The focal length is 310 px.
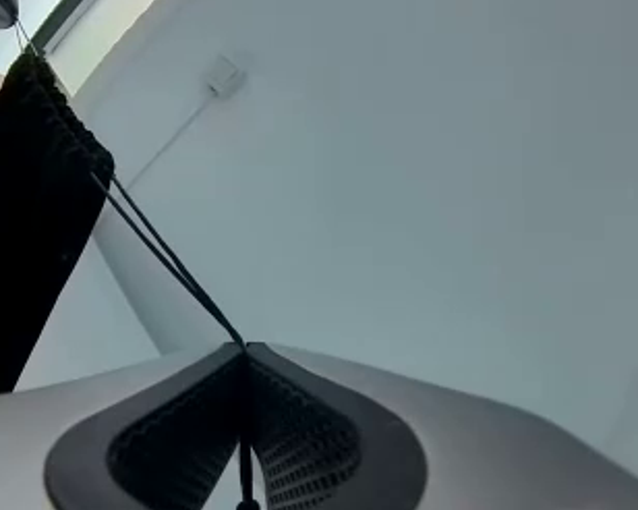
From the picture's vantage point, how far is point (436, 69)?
2.075ft

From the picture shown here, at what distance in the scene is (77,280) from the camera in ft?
1.69

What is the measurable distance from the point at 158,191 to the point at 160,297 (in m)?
0.27

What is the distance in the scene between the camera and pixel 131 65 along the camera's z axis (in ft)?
2.24

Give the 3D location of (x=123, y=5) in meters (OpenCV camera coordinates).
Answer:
(-0.902, -1.189, 0.986)

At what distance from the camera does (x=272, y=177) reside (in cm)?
68.3

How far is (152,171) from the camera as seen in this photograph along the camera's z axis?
2.309 ft

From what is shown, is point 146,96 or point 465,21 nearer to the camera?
point 465,21

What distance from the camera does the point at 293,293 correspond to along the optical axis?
70.0 centimetres

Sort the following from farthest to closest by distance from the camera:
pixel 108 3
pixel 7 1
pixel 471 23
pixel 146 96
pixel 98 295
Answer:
1. pixel 108 3
2. pixel 146 96
3. pixel 471 23
4. pixel 98 295
5. pixel 7 1

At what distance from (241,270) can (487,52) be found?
0.77 m

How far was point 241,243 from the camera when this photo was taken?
27.55 inches

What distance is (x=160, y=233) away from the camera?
71.2 centimetres

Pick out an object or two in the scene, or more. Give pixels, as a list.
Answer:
- bag [11,239]

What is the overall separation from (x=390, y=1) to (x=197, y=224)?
73.7 cm

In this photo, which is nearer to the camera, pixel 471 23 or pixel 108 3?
pixel 471 23

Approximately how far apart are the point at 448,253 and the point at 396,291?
0.437 feet

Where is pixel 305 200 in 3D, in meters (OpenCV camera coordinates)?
(-0.027, -0.120, 0.683)
